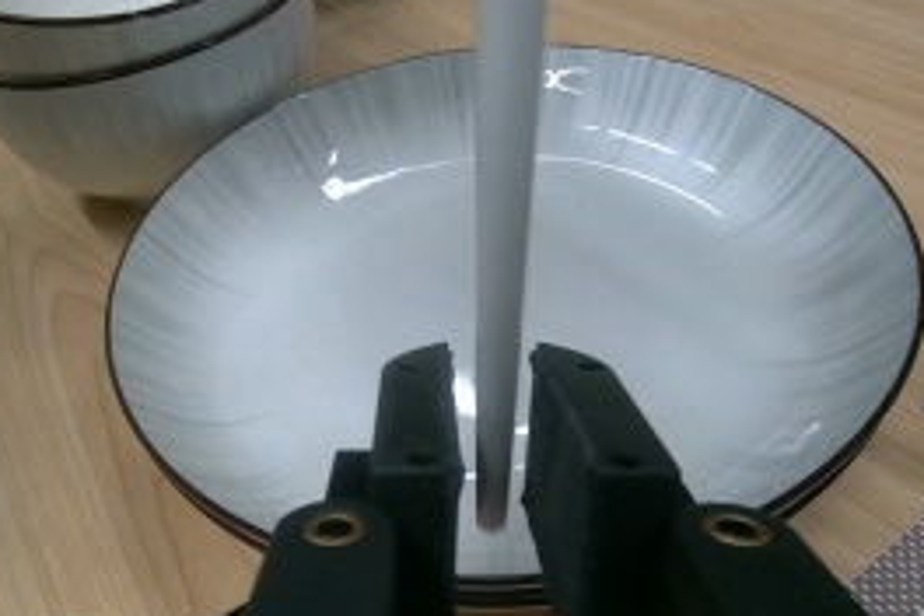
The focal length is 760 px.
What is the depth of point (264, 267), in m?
0.213
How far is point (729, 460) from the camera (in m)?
0.152
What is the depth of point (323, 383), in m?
0.190
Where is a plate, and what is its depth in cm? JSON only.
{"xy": [722, 187], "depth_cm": 20.6}
